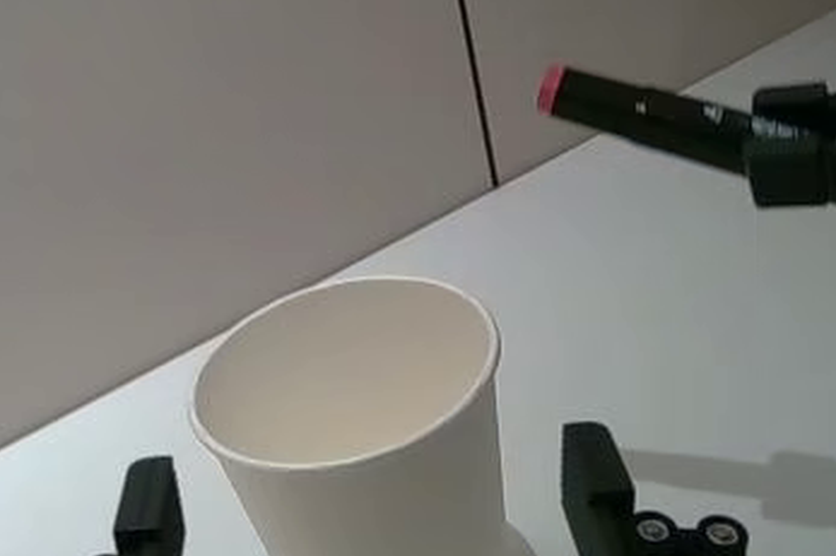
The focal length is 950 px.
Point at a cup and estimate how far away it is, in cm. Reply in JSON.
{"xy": [352, 415], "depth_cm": 30.4}
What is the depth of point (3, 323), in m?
0.439
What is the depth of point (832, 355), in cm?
39.0
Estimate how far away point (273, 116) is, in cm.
49.9
